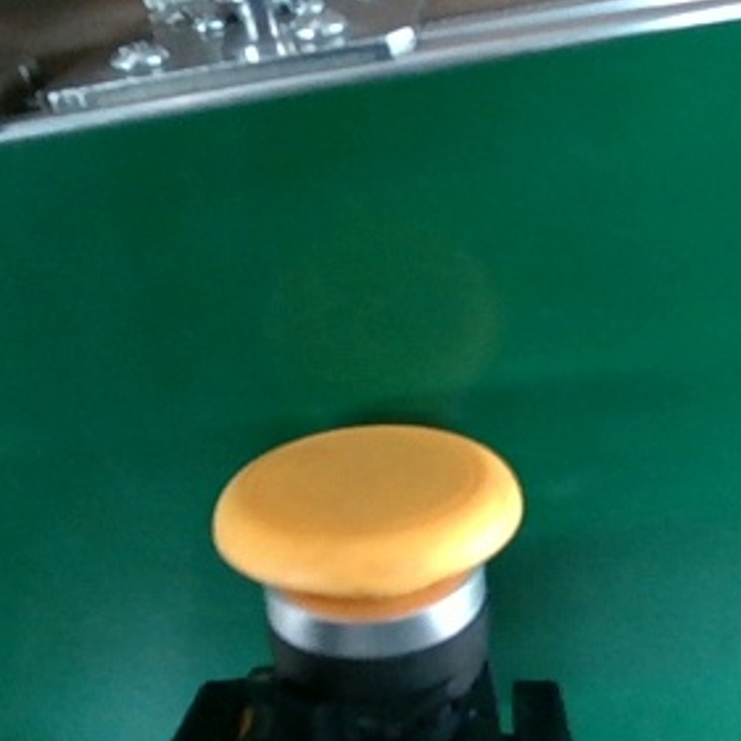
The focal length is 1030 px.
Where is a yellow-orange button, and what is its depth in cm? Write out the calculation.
Location: (375, 512)
Edge pixels: (221, 556), (516, 482)
Apparent size = √((516 - 221)² + (556 - 482)²) = 304 px
Physical size ≈ 4.0 cm
Distance = focal length · physical size / apparent size = 1030 · 4.0 / 304 = 13.6 cm
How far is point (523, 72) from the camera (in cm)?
12.4
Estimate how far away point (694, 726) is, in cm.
17.8
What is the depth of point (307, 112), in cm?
12.7
